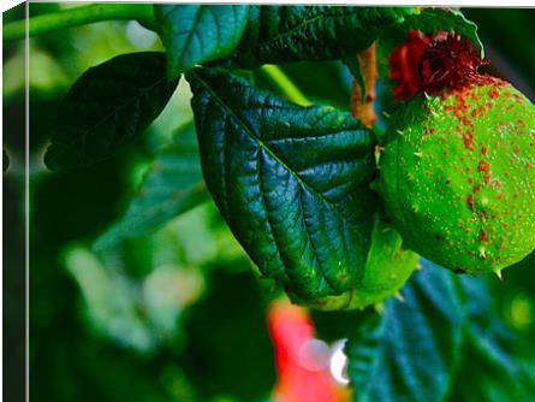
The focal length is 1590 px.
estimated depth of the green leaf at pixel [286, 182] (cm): 41.1
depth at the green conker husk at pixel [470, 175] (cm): 40.1
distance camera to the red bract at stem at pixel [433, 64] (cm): 42.2
